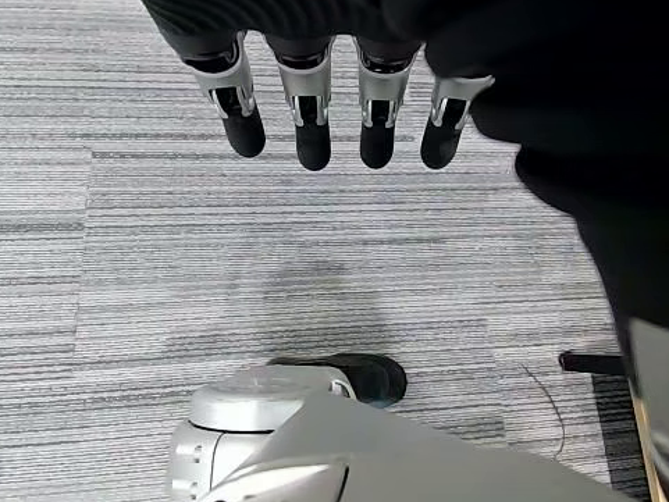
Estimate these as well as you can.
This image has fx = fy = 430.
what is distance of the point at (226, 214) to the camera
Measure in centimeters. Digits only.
57.2
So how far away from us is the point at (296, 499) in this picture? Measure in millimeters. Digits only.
103
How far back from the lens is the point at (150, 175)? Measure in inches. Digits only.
22.6
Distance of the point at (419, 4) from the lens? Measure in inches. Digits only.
2.5
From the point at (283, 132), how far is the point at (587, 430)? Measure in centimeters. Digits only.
56.2
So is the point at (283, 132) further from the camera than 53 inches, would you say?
nope
